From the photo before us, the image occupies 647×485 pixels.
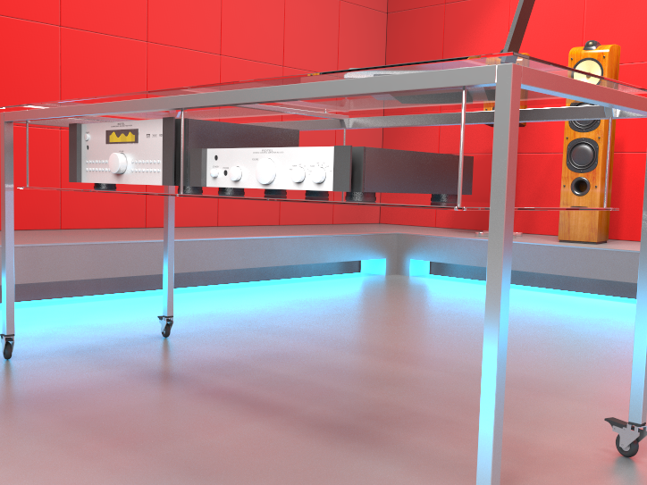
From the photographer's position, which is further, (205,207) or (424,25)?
(424,25)

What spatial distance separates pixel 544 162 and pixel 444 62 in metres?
3.92

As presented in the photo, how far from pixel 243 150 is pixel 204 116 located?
0.71 meters

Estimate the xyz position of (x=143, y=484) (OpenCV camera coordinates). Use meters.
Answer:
(-0.30, 0.40, 1.31)

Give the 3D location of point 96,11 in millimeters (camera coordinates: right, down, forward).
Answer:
(-1153, -1173, 4058)

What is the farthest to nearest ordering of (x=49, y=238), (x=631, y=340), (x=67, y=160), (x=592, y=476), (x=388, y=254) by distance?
(x=388, y=254), (x=67, y=160), (x=49, y=238), (x=631, y=340), (x=592, y=476)

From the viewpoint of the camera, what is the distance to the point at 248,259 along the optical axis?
12.6 feet

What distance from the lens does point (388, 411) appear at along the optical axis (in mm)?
1790

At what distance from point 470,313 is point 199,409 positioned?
68.7 inches

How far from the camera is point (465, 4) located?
17.2 feet

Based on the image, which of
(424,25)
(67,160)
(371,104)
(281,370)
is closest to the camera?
(371,104)

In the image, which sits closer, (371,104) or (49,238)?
(371,104)

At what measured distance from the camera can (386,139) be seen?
573cm

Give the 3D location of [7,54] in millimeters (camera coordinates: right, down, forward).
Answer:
(-1481, -879, 3748)

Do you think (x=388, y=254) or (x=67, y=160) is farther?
(x=388, y=254)

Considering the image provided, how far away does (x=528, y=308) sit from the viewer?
3465 mm

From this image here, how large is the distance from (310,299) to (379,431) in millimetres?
1918

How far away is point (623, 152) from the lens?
14.9ft

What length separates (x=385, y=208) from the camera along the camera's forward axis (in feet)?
18.9

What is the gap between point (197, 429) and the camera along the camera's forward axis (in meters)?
1.62

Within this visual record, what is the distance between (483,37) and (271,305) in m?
2.73

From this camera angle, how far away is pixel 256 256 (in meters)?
3.89

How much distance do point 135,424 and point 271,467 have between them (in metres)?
0.38
